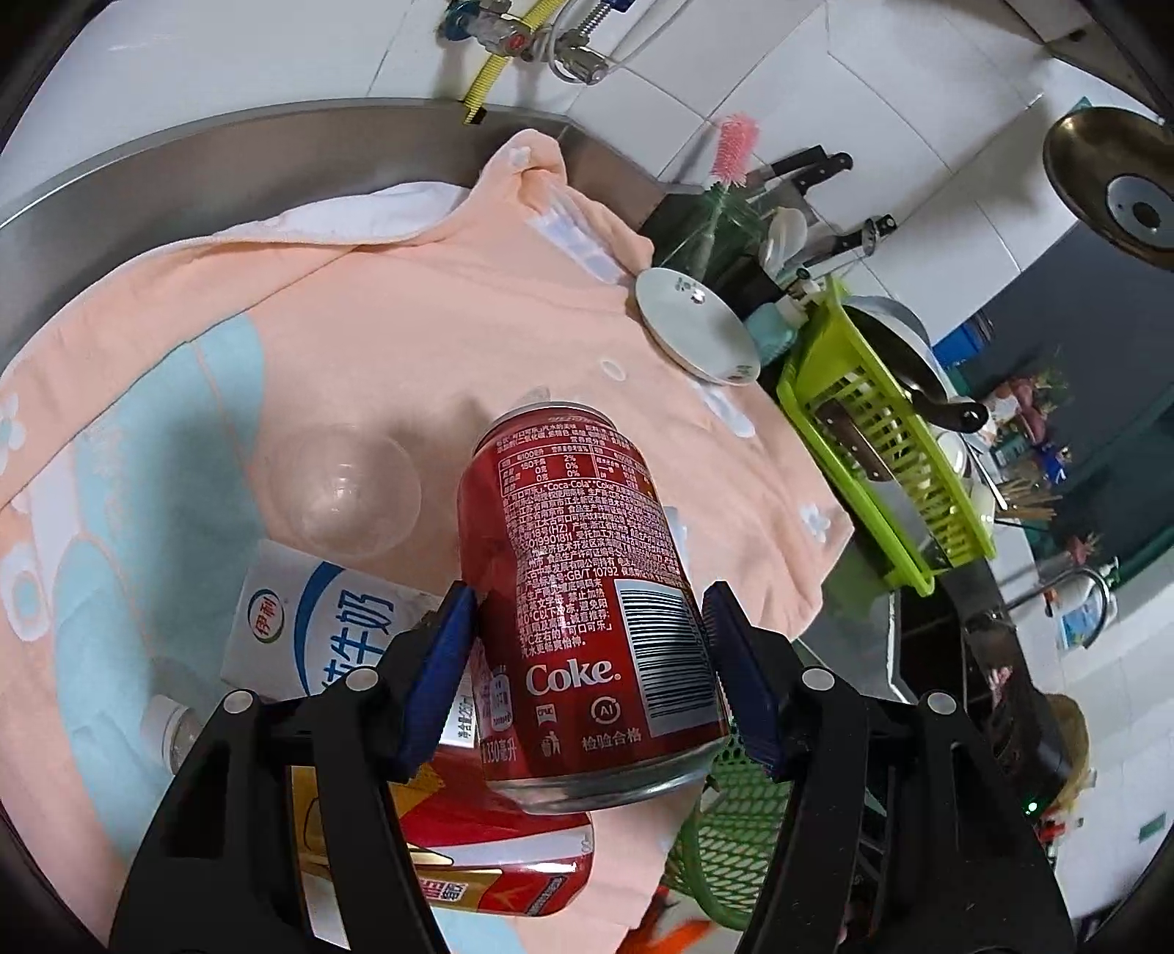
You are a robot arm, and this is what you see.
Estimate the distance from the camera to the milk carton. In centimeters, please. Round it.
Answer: I'd estimate 15 centimetres.
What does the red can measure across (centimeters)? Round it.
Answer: 5 centimetres or so.
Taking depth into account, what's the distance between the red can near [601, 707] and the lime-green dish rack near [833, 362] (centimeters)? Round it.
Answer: approx 47 centimetres
